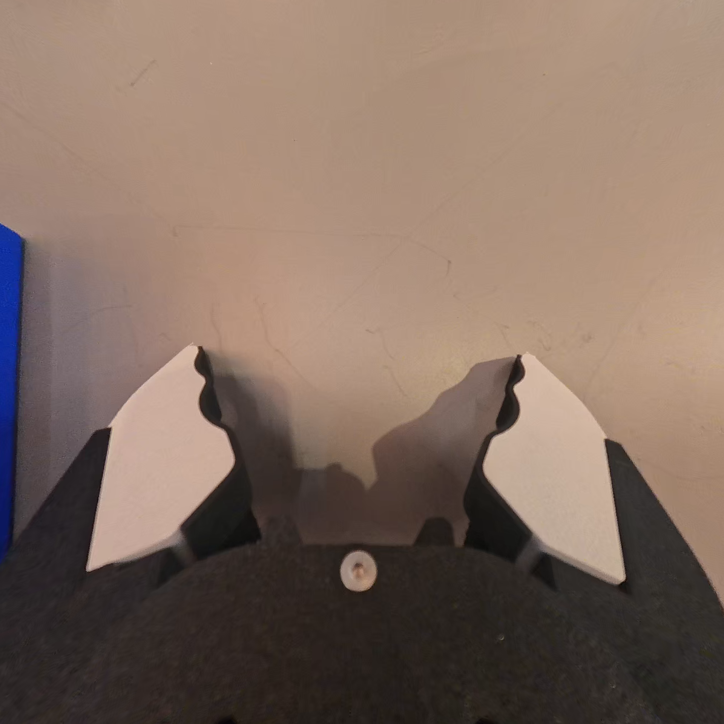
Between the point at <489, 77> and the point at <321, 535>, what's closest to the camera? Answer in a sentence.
For the point at <489, 77> versus the point at <321, 535>, closer to the camera is the point at <321, 535>.
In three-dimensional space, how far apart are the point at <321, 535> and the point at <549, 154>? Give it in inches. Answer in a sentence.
Taking depth into account, the point at <321, 535> and the point at <549, 154> are 8.1 inches apart.
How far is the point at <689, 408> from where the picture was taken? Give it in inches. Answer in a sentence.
In this image, the depth of the point at <689, 408> is roughly 5.3 inches.
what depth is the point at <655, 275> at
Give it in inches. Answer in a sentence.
The camera sees the point at <655, 275> at a depth of 5.6 inches.
